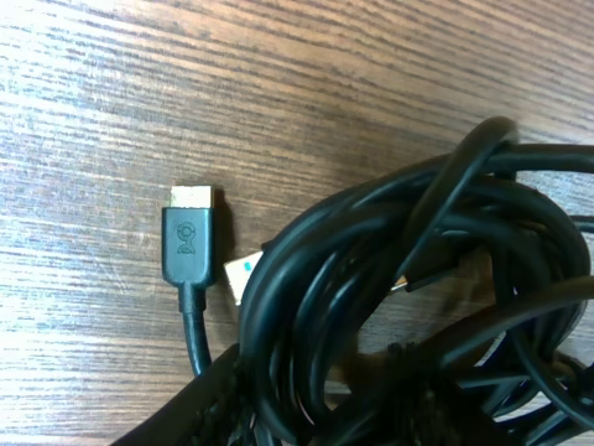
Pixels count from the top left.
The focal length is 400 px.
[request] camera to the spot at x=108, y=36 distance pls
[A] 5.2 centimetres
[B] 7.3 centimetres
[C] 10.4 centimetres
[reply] C
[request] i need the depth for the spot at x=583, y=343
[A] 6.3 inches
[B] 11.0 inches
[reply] A
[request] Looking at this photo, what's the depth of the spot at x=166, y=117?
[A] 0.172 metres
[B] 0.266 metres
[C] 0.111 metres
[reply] C
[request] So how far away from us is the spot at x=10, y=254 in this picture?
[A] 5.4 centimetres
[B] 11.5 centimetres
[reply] B
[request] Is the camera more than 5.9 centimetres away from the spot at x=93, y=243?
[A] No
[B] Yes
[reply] B
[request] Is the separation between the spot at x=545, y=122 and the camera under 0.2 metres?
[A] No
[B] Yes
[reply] B
